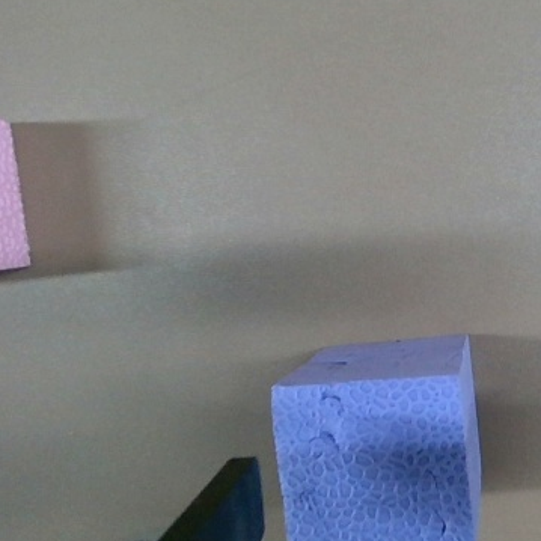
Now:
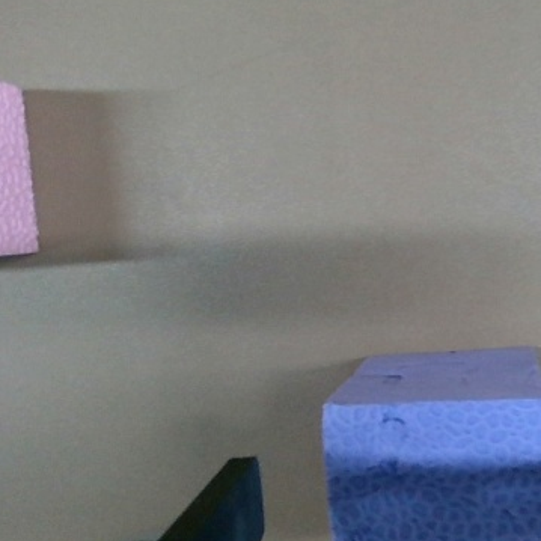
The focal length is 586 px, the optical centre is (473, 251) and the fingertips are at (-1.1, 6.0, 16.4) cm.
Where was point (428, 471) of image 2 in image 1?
[361, 439]
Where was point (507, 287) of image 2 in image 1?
[444, 282]
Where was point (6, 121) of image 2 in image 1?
out of view
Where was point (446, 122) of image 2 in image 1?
[384, 139]
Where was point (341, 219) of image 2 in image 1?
[295, 227]
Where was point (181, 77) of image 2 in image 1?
[150, 107]
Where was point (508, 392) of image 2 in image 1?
[429, 371]
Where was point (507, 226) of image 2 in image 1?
[440, 229]
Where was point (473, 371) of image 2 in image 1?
[408, 355]
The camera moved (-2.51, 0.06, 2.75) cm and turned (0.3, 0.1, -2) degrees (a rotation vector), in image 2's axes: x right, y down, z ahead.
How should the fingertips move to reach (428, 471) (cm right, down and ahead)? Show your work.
In image 1: (361, 439)
Lens distortion: small
Corrected for the turn = (361, 439) rotated by (-0.3, -0.1, 2) degrees = (353, 438)
Parallax in x = 353 - 428 = -75 px
Pixels from centre = 353 - 473 = -120 px
Depth = (focal length · move right - pixels from centre · move ahead) / parallax = (586 · (-2.51) - (-120) · 2.75) / (-75) = (-1470.86 - (-330)) / (-75) = -1140.86 / (-75) = 15.2 cm
Right of the camera = (x - centre x) · depth / focal length = (428 - 473) · 15.2 / 586 = -1.2 cm
Down from the camera = (y - centre y) · depth / focal length = (471 - 251) · 15.2 / 586 = 5.7 cm
From the fingertips = (right, down, depth) - fingertips = (-1.2, 5.7, 15.2) - (-1.1, 6.0, 16.4) = (-0.1, -0.3, -1.2) cm
Between the fingers? yes
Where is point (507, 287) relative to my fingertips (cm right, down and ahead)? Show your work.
In image 1: (444, 282)
Lens distortion: small
Corrected for the turn = (444, 282) rotated by (-0.3, -0.1, 2) degrees = (442, 284)
Parallax in x = 442 - 507 = -65 px
Pixels from centre = 442 - 473 = -31 px
Depth = (focal length · move right - pixels from centre · move ahead) / parallax = (586 · (-2.51) - (-31) · 2.75) / (-65) = (-1470.86 - (-85.25)) / (-65) = -1385.61 / (-65) = 21.3 cm
Right of the camera = (x - centre x) · depth / focal length = (507 - 473) · 21.3 / 586 = 1.2 cm
Down from the camera = (y - centre y) · depth / focal length = (287 - 251) · 21.3 / 586 = 1.3 cm
From the fingertips = (right, down, depth) - fingertips = (1.2, 1.3, 21.3) - (-1.1, 6.0, 16.4) = (2.3, -4.7, 4.9) cm
Between the fingers? no
